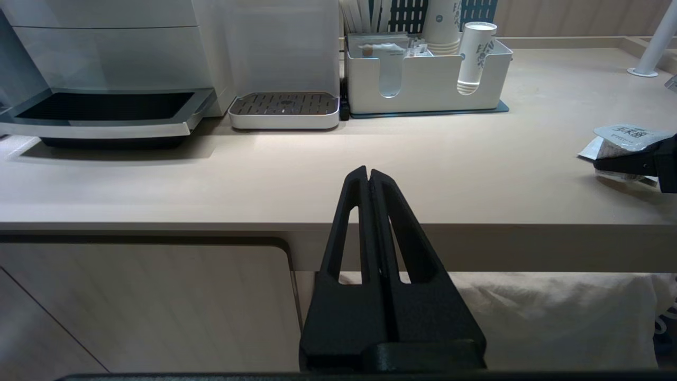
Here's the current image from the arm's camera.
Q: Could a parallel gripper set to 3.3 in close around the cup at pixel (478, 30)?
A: yes
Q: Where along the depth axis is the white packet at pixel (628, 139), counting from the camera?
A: 17.0 in or so.
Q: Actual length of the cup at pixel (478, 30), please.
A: Around 3.8 in, longest side.
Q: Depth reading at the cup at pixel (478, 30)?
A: That's 22.0 in.
